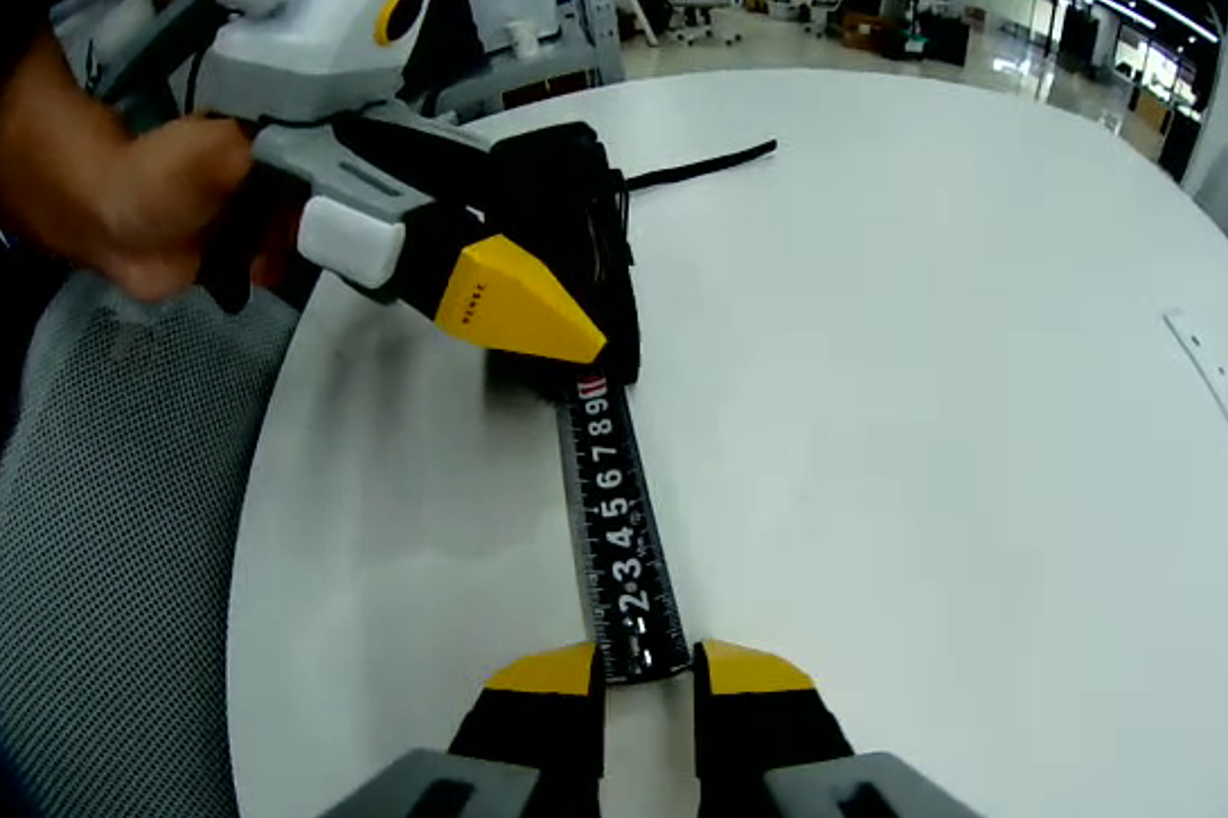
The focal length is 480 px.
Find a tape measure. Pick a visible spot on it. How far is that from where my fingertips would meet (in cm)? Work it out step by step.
Where the fingertips would meet: at (669, 636), depth: about 12.5 cm
Tape measure: at (638, 634), depth: about 11.0 cm
Forward = object depth - fingertip depth = 11.0 - 12.5 = -1.5 cm
Right of the fingertips: about -0.8 cm
Down from the fingertips: about -0.8 cm
Total distance = sqrt(forward^2 + right^2 + down^2) = sqrt((-1.5)^2 + (-0.8)^2 + (-0.8)^2) = 1.9 cm
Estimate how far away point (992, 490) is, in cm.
14.4
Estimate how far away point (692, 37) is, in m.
3.170
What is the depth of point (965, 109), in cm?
38.0
